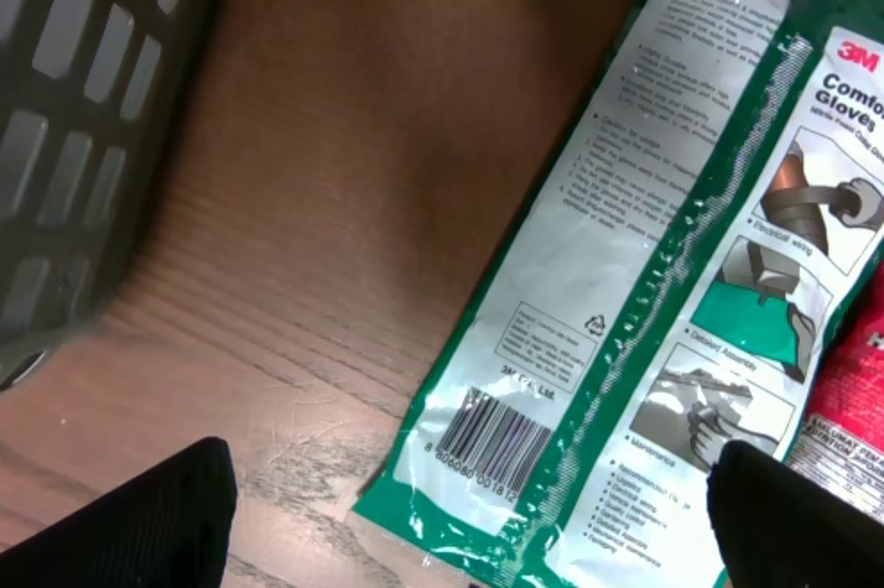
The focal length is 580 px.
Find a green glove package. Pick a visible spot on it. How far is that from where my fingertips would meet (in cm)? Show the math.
Where the fingertips would meet: at (461, 473), depth: about 9.5 cm
Green glove package: at (797, 69), depth: about 22.5 cm
Ahead = object depth - fingertip depth = 22.5 - 9.5 = 13.0 cm
Right of the fingertips: about 12.9 cm
Down from the fingertips: about -11.1 cm
Total distance = sqrt(ahead^2 + right^2 + down^2) = sqrt(13.0^2 + 12.9^2 + (-11.1)^2) = 21.4 cm
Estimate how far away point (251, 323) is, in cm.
23.5
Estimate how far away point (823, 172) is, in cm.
22.1
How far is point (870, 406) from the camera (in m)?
0.21
